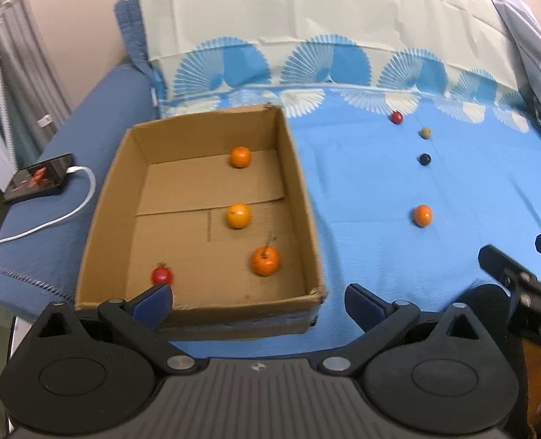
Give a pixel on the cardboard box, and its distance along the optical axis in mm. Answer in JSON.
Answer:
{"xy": [305, 211], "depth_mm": 307}

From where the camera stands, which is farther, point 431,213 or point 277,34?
point 277,34

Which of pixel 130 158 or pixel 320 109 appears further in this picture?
pixel 320 109

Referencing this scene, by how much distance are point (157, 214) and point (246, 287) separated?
204 mm

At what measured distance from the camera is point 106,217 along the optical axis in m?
0.327

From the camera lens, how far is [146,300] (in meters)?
0.104

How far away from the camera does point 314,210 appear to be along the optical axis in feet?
1.470

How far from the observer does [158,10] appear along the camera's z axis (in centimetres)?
47.9

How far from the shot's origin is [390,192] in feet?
1.520

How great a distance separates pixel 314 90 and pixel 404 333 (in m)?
0.712

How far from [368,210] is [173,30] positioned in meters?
0.637

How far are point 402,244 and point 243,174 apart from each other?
0.988 feet

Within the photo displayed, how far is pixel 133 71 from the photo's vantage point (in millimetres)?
561

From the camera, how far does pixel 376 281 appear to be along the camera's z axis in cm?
36.6

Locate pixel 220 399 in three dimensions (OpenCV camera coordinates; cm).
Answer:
(-1.0, 3.9, 4.7)

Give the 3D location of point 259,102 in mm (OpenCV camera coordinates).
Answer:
(-26, -310, 653)

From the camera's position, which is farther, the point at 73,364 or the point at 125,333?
the point at 125,333

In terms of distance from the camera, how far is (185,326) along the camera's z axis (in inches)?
10.91
